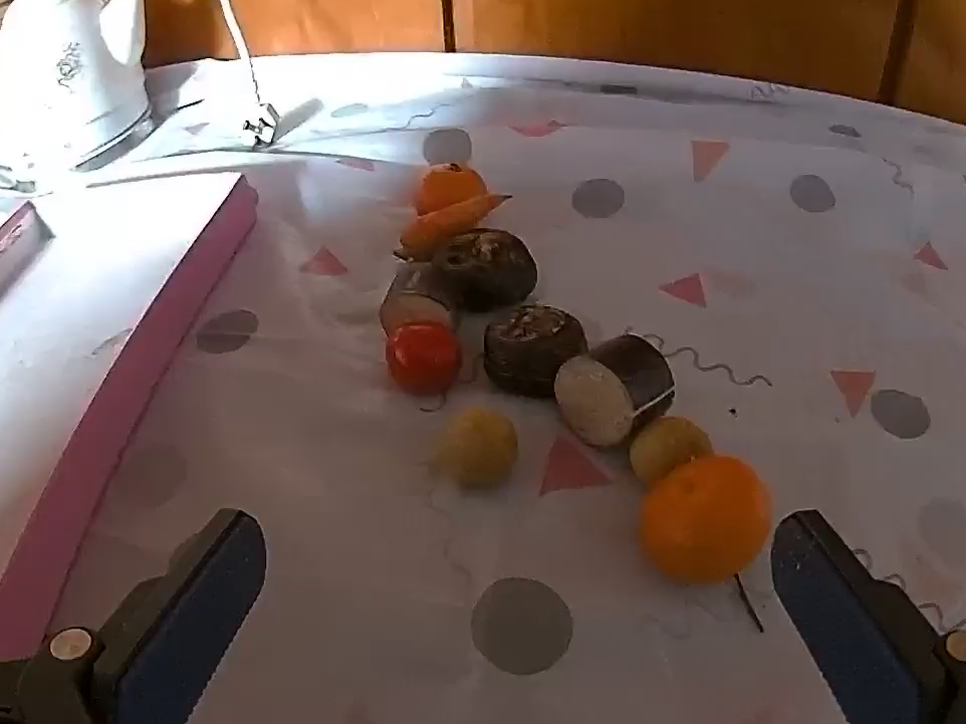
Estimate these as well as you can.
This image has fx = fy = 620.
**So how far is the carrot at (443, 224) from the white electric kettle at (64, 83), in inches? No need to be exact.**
14 in

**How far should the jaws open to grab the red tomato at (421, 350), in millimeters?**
29 mm

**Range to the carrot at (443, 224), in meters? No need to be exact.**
0.29 m

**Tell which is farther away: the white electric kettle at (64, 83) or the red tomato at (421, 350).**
the white electric kettle

